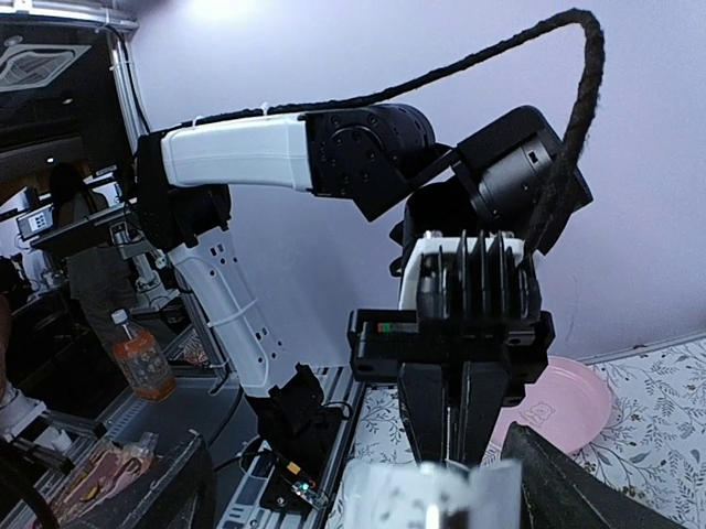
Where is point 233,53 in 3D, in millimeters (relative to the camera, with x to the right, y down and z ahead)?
(-189, -327, 507)

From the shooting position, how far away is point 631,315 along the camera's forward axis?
1.719ft

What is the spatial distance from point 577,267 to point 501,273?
530mm

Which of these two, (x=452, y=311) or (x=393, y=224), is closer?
(x=452, y=311)

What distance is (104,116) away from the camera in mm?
603

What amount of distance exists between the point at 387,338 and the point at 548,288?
0.483m

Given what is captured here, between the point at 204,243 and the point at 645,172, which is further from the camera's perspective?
the point at 645,172

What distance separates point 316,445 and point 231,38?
616mm

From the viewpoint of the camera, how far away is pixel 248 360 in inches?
15.70

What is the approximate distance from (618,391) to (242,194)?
0.668m

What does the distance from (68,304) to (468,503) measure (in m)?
3.569

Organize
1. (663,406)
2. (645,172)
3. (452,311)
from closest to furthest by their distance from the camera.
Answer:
1. (452,311)
2. (663,406)
3. (645,172)

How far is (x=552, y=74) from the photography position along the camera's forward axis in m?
0.427

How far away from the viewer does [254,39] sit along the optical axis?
492 mm

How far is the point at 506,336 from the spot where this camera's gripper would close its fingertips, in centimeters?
10.0

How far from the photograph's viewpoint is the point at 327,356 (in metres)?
0.694

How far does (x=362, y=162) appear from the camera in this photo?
0.705 ft

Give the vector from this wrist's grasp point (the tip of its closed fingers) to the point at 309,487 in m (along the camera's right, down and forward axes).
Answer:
(-0.058, 0.231, 0.319)

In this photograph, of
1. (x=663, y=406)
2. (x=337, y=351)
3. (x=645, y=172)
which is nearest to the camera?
(x=663, y=406)

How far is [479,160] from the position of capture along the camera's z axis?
194 millimetres

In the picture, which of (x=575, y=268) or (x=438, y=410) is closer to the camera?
(x=438, y=410)

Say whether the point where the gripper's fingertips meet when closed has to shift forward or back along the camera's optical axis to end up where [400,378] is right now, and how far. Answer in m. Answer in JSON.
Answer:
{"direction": "forward", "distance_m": 0.064}

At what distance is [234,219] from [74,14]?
1.510ft

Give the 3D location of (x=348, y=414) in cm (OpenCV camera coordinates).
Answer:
(-1.0, 23.8, 55.2)

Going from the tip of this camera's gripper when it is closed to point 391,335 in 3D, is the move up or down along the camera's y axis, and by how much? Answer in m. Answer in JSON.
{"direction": "up", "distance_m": 0.019}

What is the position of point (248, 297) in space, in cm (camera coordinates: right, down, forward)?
(-11.7, 3.9, 40.7)

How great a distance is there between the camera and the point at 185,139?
299mm
